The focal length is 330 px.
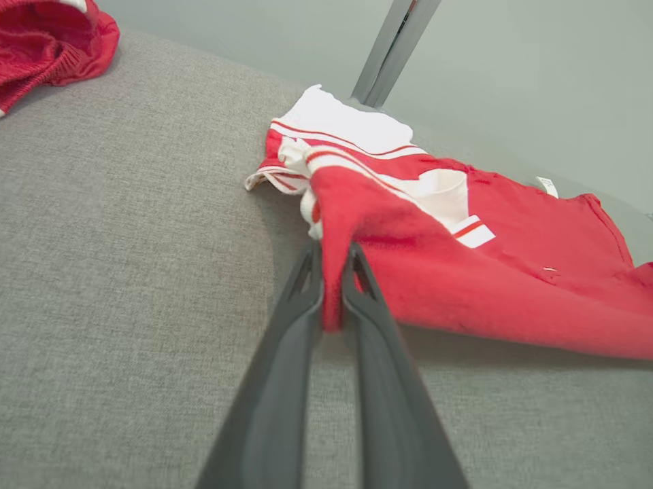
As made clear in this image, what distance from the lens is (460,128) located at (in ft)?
2.447

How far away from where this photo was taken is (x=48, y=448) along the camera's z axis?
123 millimetres

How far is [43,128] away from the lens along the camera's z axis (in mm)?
199

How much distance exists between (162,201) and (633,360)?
1.282 ft

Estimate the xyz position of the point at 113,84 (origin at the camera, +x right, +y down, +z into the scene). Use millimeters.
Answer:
(-166, -125, 246)

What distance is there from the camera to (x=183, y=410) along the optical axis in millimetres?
146

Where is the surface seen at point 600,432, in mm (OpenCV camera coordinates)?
(187, 129, 224)

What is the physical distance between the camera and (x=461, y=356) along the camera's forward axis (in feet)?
0.702

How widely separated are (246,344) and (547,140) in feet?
2.911

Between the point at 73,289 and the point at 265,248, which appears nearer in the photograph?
the point at 73,289

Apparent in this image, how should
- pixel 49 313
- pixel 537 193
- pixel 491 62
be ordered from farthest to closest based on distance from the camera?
pixel 491 62 > pixel 537 193 > pixel 49 313

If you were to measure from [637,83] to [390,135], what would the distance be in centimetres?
72.2

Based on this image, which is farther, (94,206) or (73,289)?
(94,206)

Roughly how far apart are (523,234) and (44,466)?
0.374 meters

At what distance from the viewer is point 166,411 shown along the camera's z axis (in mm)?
144

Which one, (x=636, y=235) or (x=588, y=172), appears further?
(x=588, y=172)

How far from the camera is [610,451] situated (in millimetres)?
219

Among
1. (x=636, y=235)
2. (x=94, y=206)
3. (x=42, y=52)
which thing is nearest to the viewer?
(x=94, y=206)

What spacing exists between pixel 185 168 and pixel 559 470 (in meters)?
0.302

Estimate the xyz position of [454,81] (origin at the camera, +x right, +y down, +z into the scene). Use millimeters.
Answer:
(260, -333, 662)

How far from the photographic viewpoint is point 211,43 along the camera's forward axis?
58.5cm

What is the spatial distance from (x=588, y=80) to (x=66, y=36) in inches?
34.62

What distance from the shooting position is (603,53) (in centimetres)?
62.5
